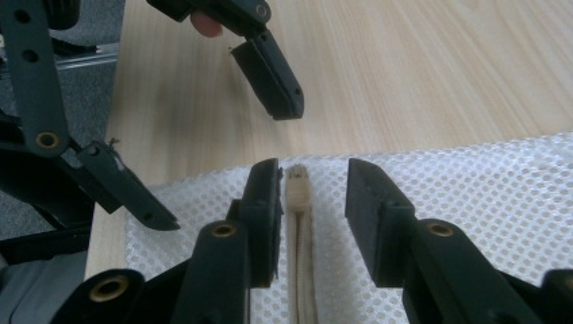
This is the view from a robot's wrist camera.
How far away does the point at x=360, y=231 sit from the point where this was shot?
Maybe 0.082 m.

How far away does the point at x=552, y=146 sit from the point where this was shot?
Maybe 0.134 m.

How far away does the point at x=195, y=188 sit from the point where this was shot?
Maybe 0.125 m.

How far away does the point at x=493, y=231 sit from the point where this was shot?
Maybe 0.123 m.

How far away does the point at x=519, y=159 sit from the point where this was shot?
Maybe 0.134 m.

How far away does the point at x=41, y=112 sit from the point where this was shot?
Maybe 0.083 m.

